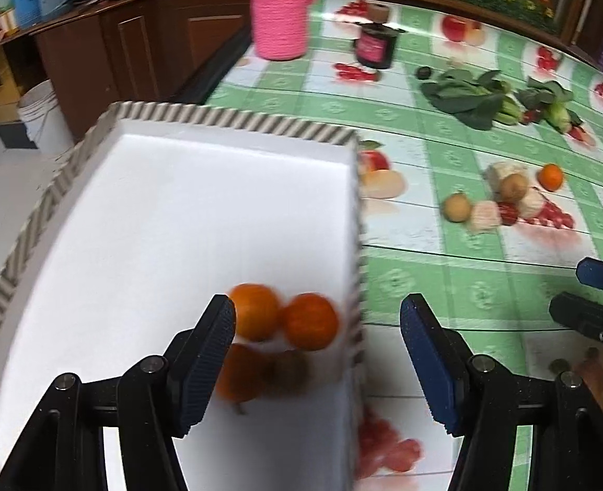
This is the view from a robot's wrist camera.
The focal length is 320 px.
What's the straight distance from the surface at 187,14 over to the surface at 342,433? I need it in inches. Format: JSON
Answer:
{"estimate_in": 55.3}
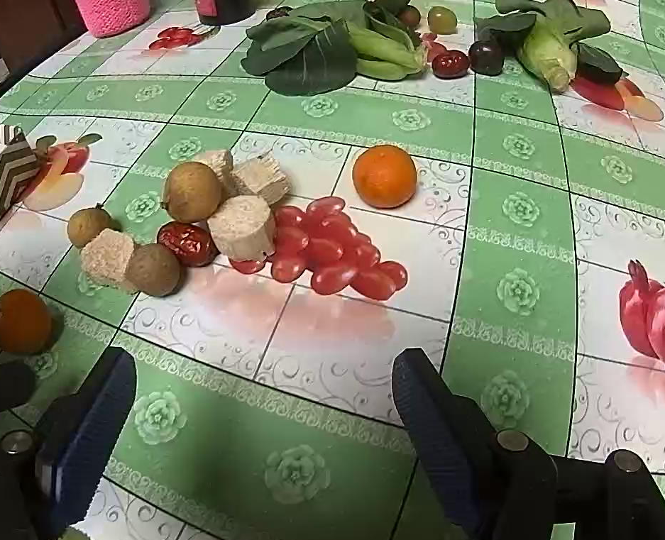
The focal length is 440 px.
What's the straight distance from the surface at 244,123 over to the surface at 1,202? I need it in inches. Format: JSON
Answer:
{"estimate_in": 6.7}
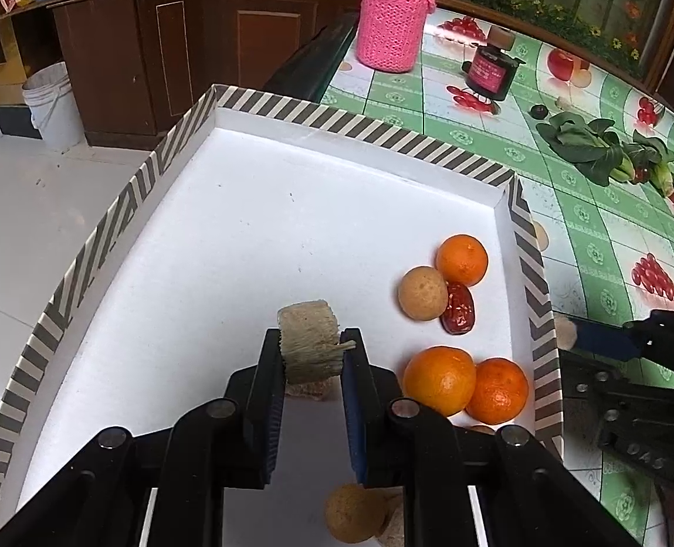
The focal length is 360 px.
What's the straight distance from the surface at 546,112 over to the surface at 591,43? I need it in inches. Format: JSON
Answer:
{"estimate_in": 44.0}
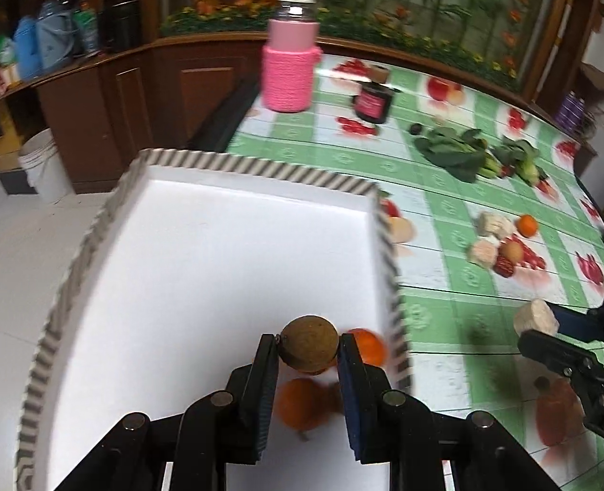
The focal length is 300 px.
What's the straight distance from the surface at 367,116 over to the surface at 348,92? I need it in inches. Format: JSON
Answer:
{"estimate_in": 4.7}
